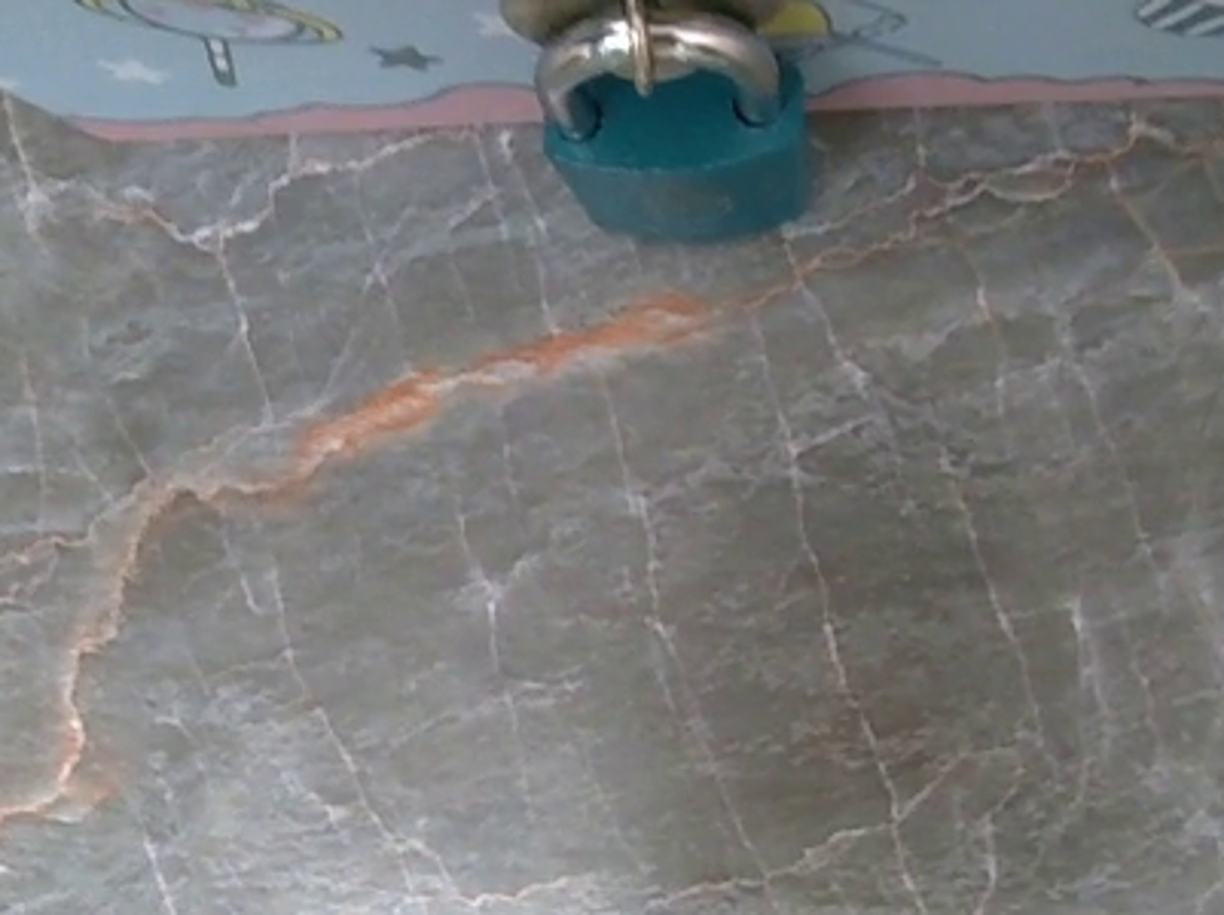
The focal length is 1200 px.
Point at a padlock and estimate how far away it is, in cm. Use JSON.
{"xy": [679, 138], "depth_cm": 11.1}
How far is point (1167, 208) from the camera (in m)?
0.126
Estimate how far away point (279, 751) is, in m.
0.153
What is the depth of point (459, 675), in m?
0.147
